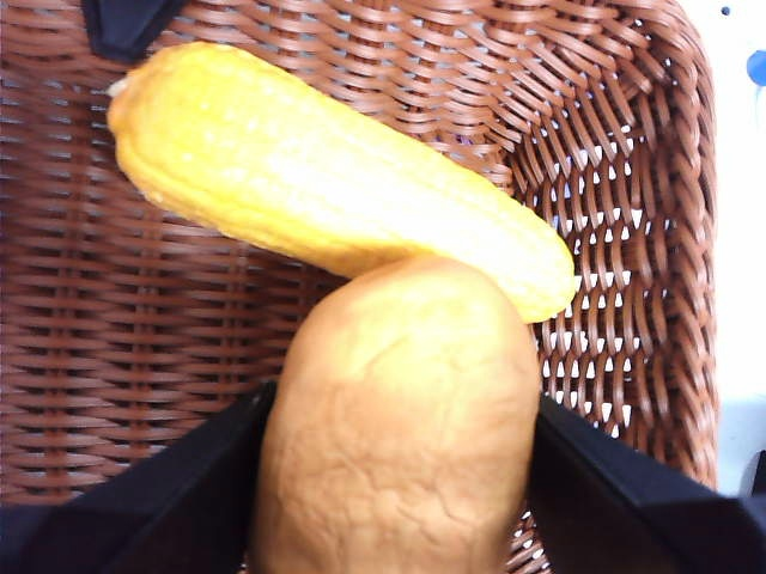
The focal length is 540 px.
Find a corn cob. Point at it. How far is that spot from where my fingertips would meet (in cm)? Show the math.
Where the fingertips would meet: at (391, 397), depth: about 13.3 cm
Corn cob: at (322, 178), depth: about 13.0 cm
Ahead = object depth - fingertip depth = 13.0 - 13.3 = -0.3 cm
Right of the fingertips: about -1.7 cm
Down from the fingertips: about -5.3 cm
Total distance = sqrt(ahead^2 + right^2 + down^2) = sqrt((-0.3)^2 + (-1.7)^2 + (-5.3)^2) = 5.6 cm
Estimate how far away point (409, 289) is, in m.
0.099
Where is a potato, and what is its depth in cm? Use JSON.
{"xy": [402, 419], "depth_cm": 9.0}
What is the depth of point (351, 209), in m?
0.132
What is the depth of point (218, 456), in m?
0.096
